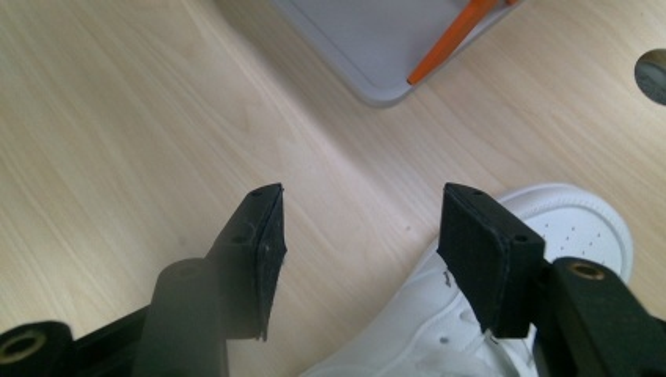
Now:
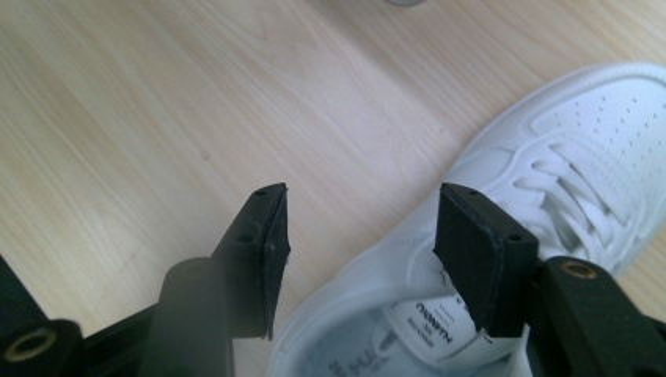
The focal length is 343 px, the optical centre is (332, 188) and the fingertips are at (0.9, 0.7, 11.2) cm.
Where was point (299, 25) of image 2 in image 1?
[280, 120]
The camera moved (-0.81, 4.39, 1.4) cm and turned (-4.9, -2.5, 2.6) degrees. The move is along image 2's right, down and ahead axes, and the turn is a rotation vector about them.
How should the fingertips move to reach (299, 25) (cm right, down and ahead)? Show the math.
Same point in image 1: (280, 120)
Lens distortion: small
With the camera's turn undone = (280, 120) rotated by (4.9, 2.5, -2.6) degrees = (291, 92)
Shift in y = 92 - 25 = 67 px
Pixels from centre = 92 - 188 = -96 px
Depth = (focal length · move down - pixels from centre · move ahead) / shift = (343 · 4.39 - (-96) · 1.4) / 67 = (1505.77 - (-134.4)) / 67 = 1640.17 / 67 = 24.5 cm
Right of the camera = (x - centre x) · depth / focal length = (299 - 332) · 24.5 / 343 = -2.4 cm
Down from the camera = (y - centre y) · depth / focal length = (25 - 188) · 24.5 / 343 = -11.6 cm
Offset = (right, down, depth) - fingertips = (-2.4, -11.6, 24.5) - (0.9, 0.7, 11.2) = (-3.3, -12.3, 13.3) cm
Would the fingertips close on that exact spot? no
